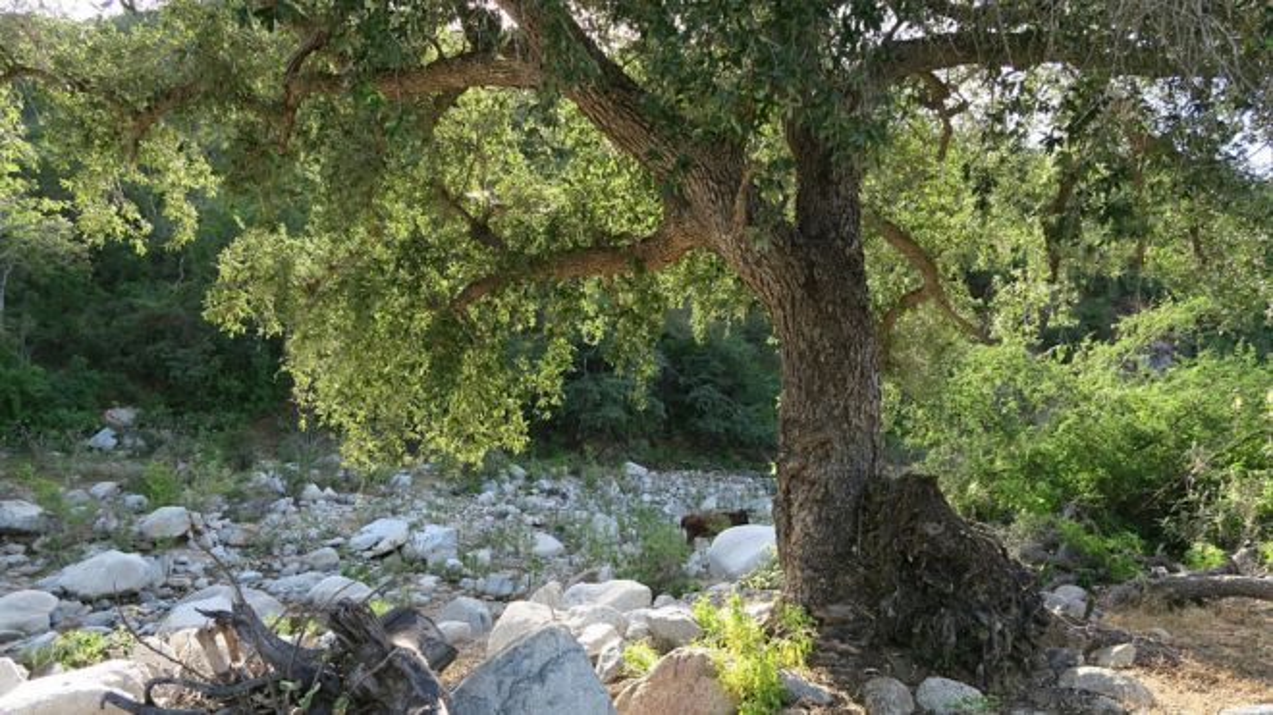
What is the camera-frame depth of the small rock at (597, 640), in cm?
489.5
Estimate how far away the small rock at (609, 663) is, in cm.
440.0
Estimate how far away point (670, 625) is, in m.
4.777
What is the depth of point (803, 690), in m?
3.863
